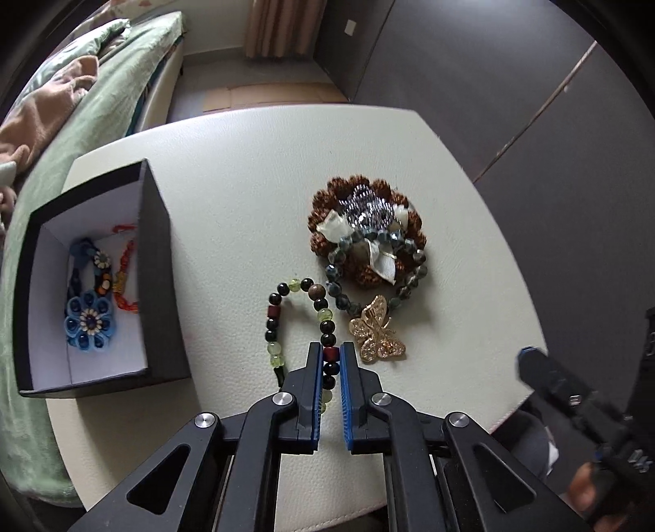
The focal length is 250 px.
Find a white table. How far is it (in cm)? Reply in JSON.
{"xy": [246, 172], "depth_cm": 17.9}
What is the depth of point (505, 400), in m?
0.155
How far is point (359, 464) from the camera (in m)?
0.122
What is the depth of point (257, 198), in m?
0.173
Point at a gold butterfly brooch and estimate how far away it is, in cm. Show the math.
Location: (376, 331)
Edges: (364, 308), (386, 359)
Apparent span = √((386 - 364)² + (359 - 308)²) = 56 px
True span ≈ 3.5 cm
Depth = focal length × true span / apparent span = 250 × 3.5 / 56 = 15.6 cm
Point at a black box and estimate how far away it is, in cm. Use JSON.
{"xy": [159, 261], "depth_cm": 11.5}
